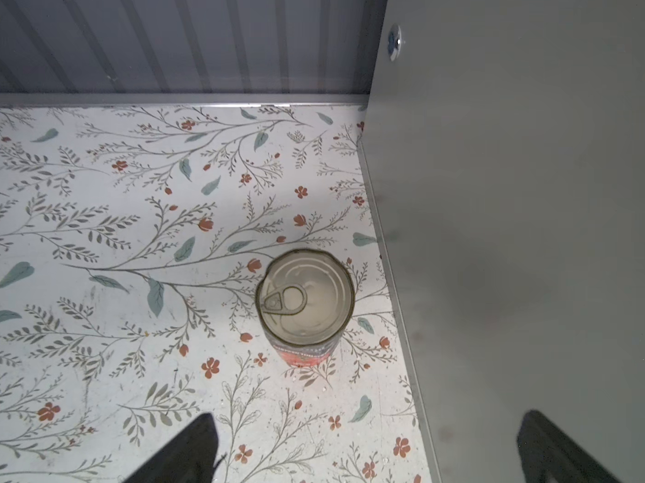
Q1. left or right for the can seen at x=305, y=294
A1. Left

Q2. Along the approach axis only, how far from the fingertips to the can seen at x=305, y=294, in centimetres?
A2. 14 cm

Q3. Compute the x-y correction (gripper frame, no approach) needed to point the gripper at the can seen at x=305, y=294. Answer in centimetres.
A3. 5 cm left and 4 cm down

